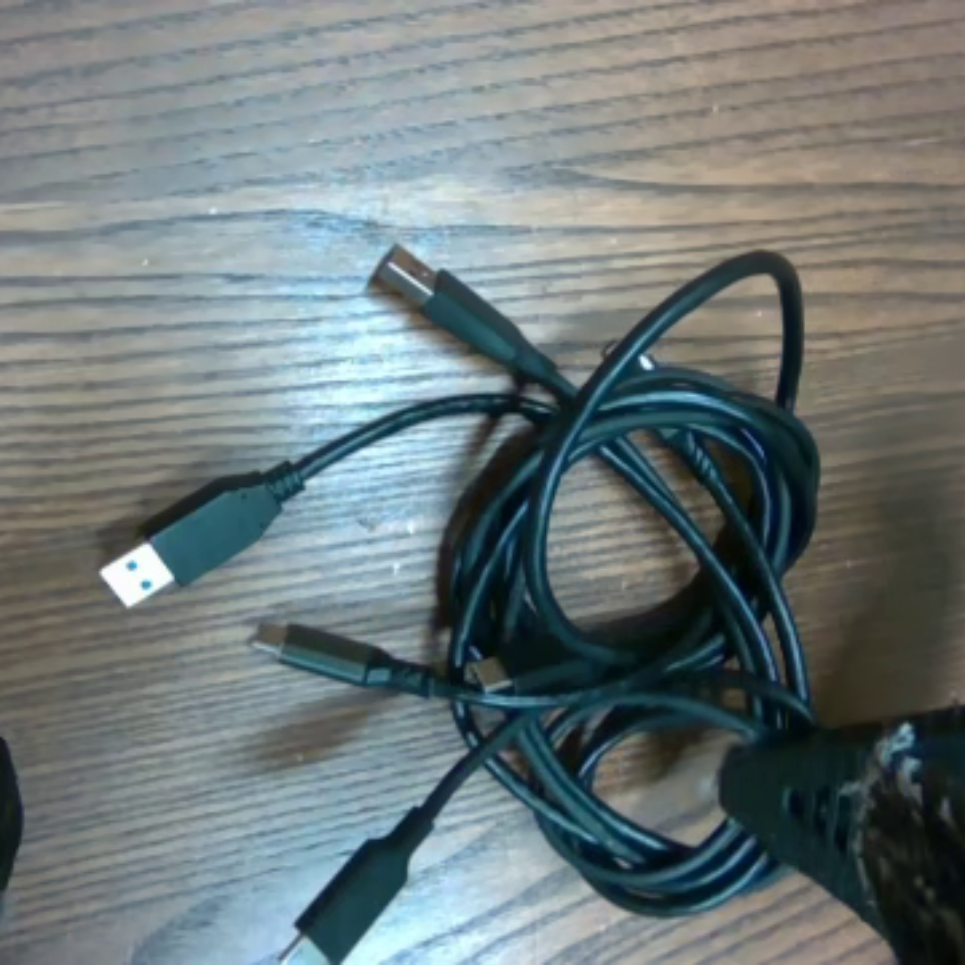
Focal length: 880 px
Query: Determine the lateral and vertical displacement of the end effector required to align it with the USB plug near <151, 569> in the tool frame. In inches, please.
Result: 2.6 to the left, then 1.2 down
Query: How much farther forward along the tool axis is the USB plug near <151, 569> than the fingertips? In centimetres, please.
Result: 9.4
